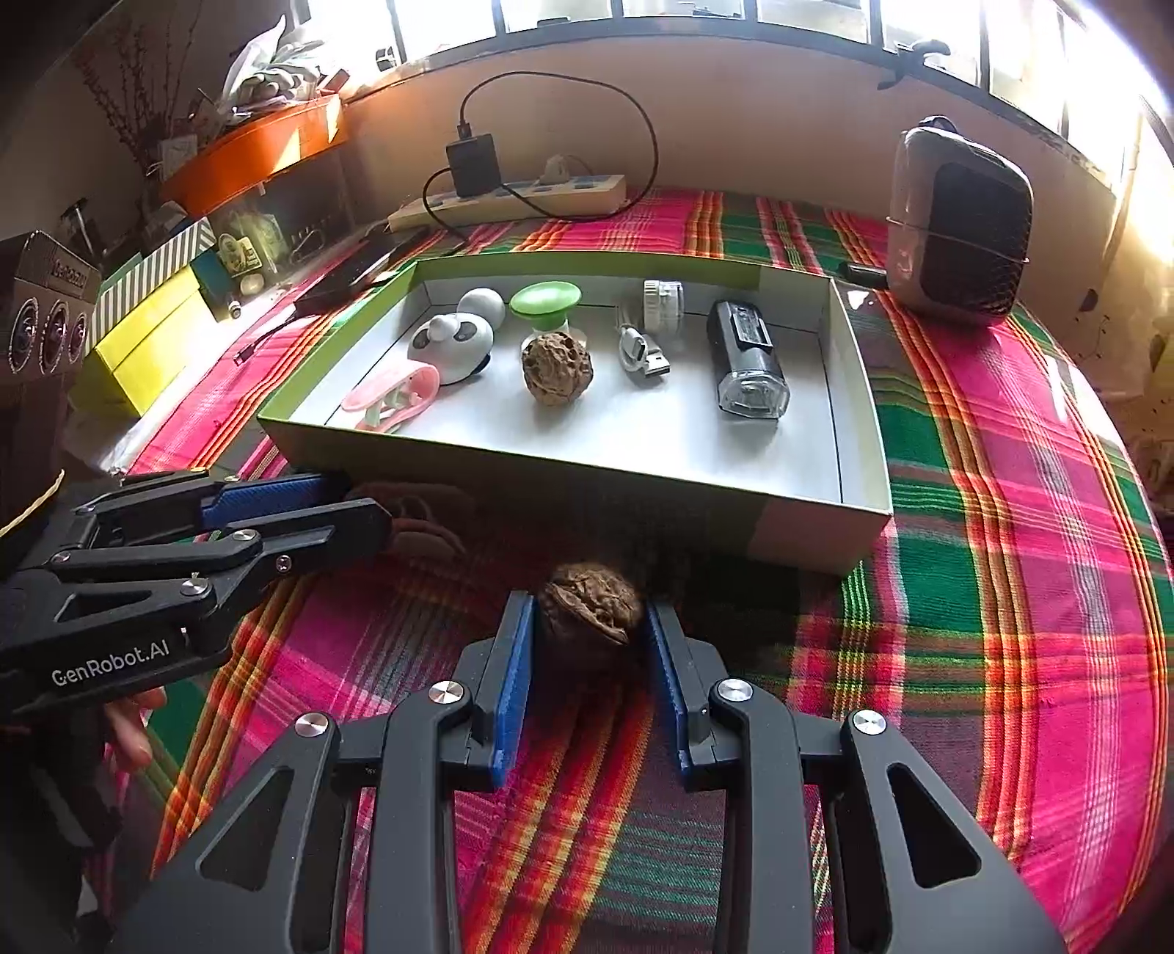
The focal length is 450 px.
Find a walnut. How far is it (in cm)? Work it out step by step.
Location: (556, 365)
Edges: (549, 332), (565, 404)
Size in the image = √((565 - 549)² + (404 - 332)²) = 74 px
Real size ≈ 3.0 cm
Depth = focal length · real size / size in the image = 450 · 3.0 / 74 = 18.2 cm
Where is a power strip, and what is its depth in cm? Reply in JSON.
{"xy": [585, 194], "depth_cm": 34.8}
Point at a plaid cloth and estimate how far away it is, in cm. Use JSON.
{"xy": [596, 853], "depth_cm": 8.9}
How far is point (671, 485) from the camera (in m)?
0.12
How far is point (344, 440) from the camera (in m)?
0.15
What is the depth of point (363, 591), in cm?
14.5
